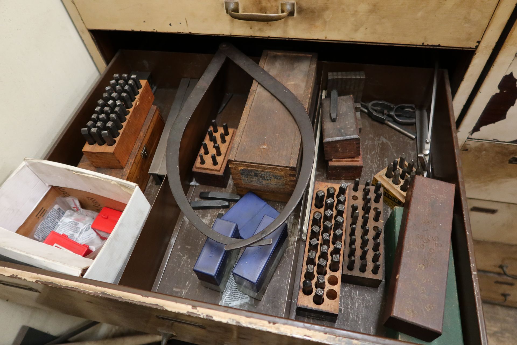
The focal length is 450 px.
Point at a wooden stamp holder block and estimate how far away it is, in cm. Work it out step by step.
Location: (330, 276)
Opposite edges: (320, 315), (328, 183)
Span in pixels = √((328 − 320)² + (315 − 183)²) = 132 px
Physical span ≈ 17.8 cm
Depth = focal length × physical span / span in pixels = 450 × 17.8 / 132 = 60.7 cm
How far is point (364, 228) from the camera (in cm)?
64.1
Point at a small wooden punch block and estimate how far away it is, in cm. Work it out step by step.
Location: (421, 261)
Opposite edges: (412, 335), (430, 179)
Span in pixels = √((430 − 412)² + (335 − 179)²) = 157 px
Physical span ≈ 20.3 cm
Depth = focal length × physical span / span in pixels = 450 × 20.3 / 157 = 58.2 cm
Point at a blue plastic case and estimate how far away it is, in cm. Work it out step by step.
Location: (234, 228)
Opposite edges: (201, 283), (258, 197)
Span in pixels = √((258 − 201)² + (283 − 197)²) = 103 px
Physical span ≈ 14.9 cm
Depth = focal length × physical span / span in pixels = 450 × 14.9 / 103 = 65.1 cm
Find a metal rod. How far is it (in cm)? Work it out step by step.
Location: (311, 179)
Opposite edges: (304, 239), (320, 108)
Span in pixels = √((320 − 304)² + (239 − 108)²) = 132 px
Physical span ≈ 20.0 cm
Depth = focal length × physical span / span in pixels = 450 × 20.0 / 132 = 68.2 cm
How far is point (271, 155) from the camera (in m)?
0.645
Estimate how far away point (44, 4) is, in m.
0.720
